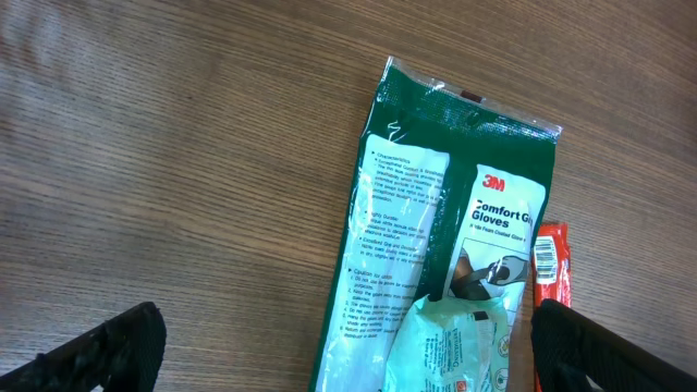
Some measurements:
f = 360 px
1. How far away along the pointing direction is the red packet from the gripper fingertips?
Roughly 135 millimeters.
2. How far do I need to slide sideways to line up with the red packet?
About 140 millimeters right.
